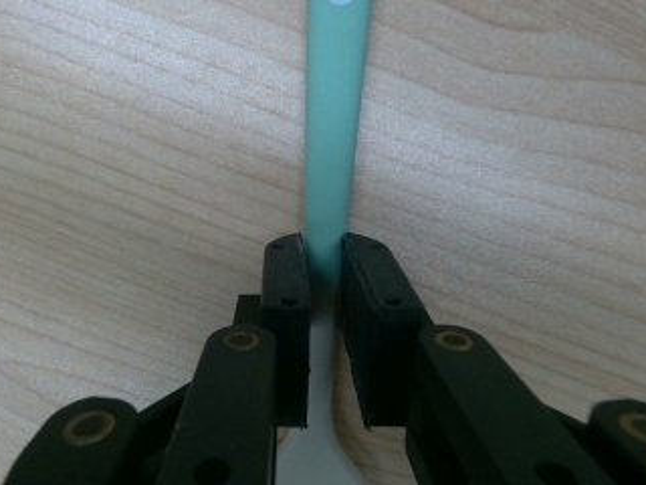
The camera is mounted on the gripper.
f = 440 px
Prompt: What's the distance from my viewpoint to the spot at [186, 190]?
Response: 10.9cm

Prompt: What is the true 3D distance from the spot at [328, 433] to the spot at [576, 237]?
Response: 7.7cm

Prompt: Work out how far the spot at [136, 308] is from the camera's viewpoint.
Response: 11.2cm

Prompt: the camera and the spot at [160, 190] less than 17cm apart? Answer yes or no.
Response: yes

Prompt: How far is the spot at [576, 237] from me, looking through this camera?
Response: 11.4cm

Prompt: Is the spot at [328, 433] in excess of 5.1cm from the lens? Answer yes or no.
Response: yes

